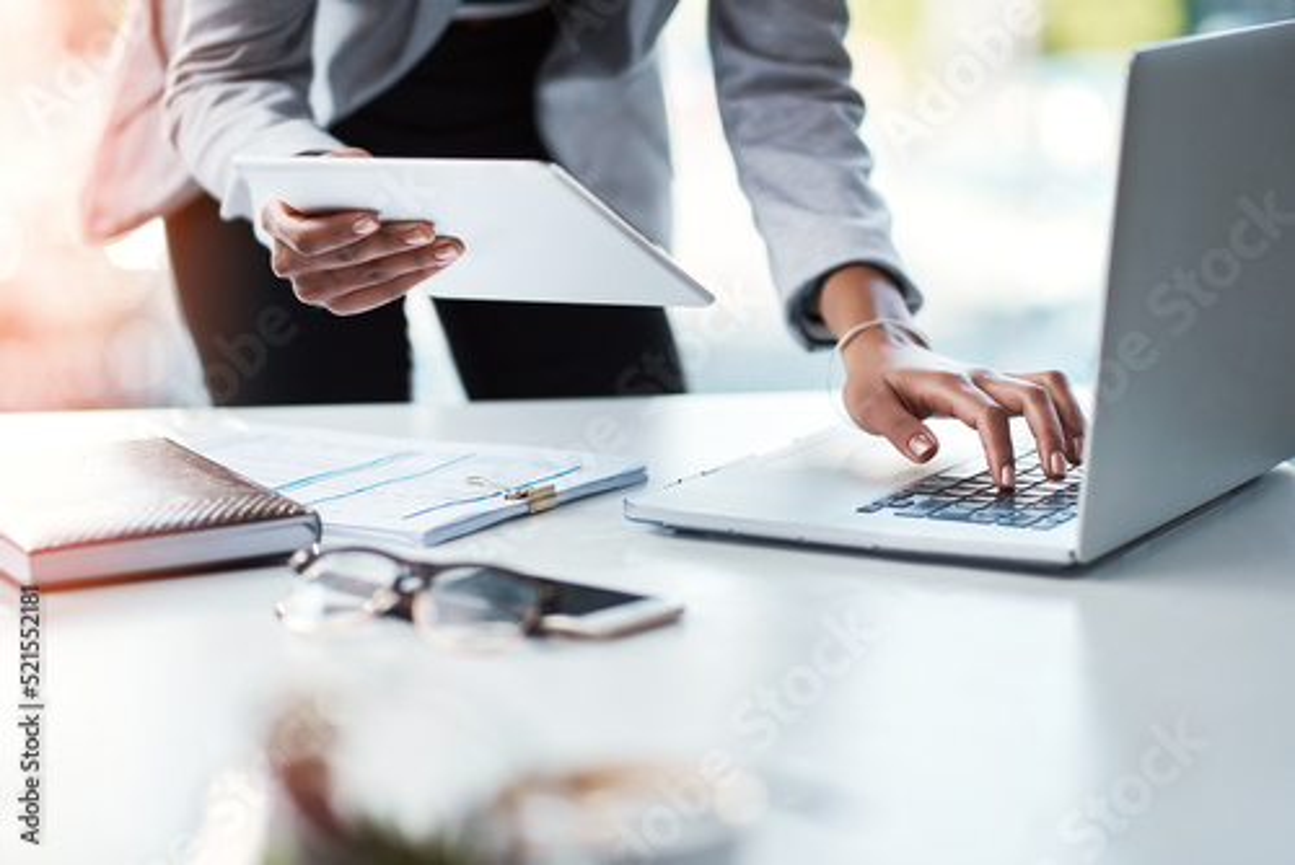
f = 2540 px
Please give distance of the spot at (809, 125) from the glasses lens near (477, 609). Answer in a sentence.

Between the spot at (809, 125) and the glasses lens near (477, 609), the distance is 70.0 centimetres.

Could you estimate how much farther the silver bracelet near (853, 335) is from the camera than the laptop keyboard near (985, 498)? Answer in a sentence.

Compared with the laptop keyboard near (985, 498), the silver bracelet near (853, 335) is farther from the lens by 21.7 centimetres.

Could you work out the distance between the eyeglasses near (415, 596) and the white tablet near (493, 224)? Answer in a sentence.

As the crow flies, the eyeglasses near (415, 596) to the white tablet near (493, 224) is 30.6 centimetres.

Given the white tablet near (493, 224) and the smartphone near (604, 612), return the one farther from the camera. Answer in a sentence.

Of the white tablet near (493, 224) and the smartphone near (604, 612), the one sitting further away is the white tablet.

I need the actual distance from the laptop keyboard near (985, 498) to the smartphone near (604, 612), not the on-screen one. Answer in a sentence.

As the crow flies, the laptop keyboard near (985, 498) to the smartphone near (604, 612) is 27.1 centimetres.

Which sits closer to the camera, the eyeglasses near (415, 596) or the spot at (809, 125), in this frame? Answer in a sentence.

Checking the eyeglasses near (415, 596) against the spot at (809, 125), the one with less depth is the eyeglasses near (415, 596).

